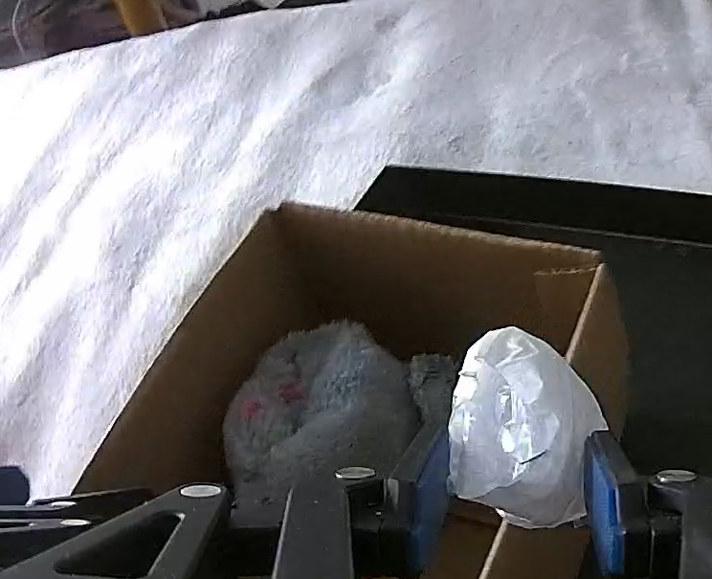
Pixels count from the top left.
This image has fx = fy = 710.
**Question:** i need the depth for point column 179, row 211
Measure in m.
**Answer:** 0.505 m

**Question:** Please determine how far apart point column 573, row 269 and the cardboard box located at column 347, row 263 are. Measure in m.
**Answer:** 0.095 m

**Question:** Give the depth of the crumpled white bag located at column 520, row 440 relative to the camera. Measure in m.
**Answer:** 0.118 m

**Question:** Please estimate how far the crumpled white bag located at column 520, row 440 lies from point column 639, row 132. Measure in m.
**Answer:** 0.349 m

